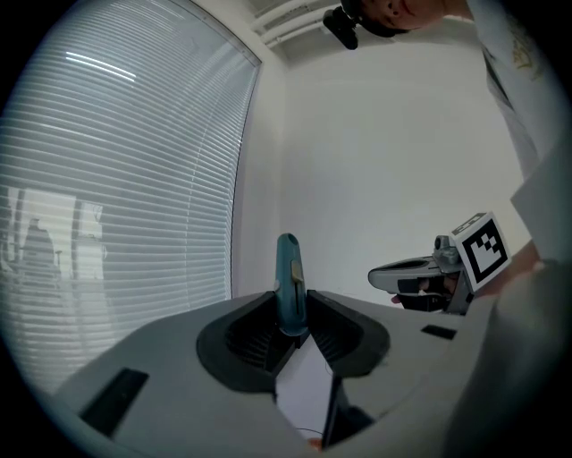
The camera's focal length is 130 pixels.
Question: How much distance separates the camera from the spot at [360, 115]?
Answer: ~0.523m

Question: Work out how far the spot at [193, 304] is from the camera's viewpoint.
Answer: ~0.340m

Question: As seen in the photo, which lies farther from the camera: the spot at [197, 134] or the spot at [333, 201]?
Answer: the spot at [333, 201]

Question: Out of the spot at [191, 178] and the spot at [272, 109], which is closer in?
Answer: the spot at [191, 178]

Question: how far away is the spot at [264, 260] from the camera in this shot
Answer: ~0.599m

Question: dist the spot at [360, 115] to the spot at [264, 260]?
Answer: ~0.875m

Question: Give me the direct distance from the spot at [193, 304] to the spot at [191, 178].
Answer: ~0.397m

